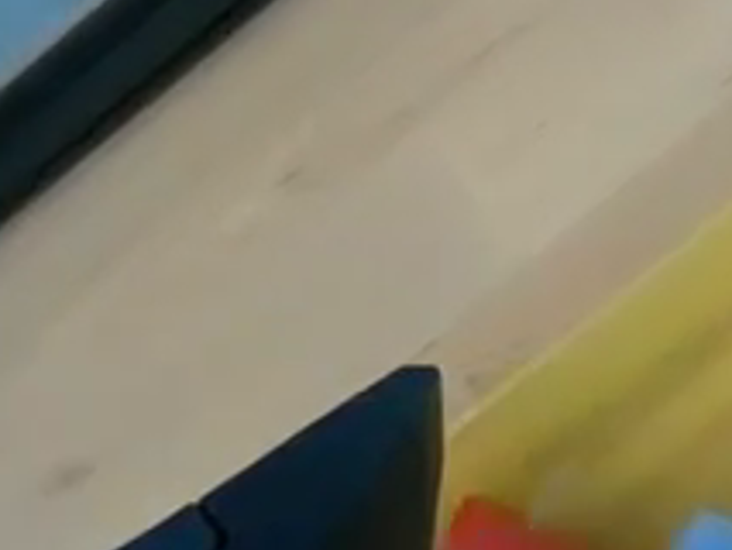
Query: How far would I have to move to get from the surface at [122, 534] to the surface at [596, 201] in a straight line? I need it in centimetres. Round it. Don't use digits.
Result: fourteen centimetres
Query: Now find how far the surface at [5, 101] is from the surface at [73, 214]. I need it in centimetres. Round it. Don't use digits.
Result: three centimetres
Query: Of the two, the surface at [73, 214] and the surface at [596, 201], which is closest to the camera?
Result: the surface at [596, 201]
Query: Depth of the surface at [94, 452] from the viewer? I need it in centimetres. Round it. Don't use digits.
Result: thirty centimetres
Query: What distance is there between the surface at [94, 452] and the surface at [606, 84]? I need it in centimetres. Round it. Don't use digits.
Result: sixteen centimetres
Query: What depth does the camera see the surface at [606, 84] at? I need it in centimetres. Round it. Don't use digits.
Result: twenty-seven centimetres
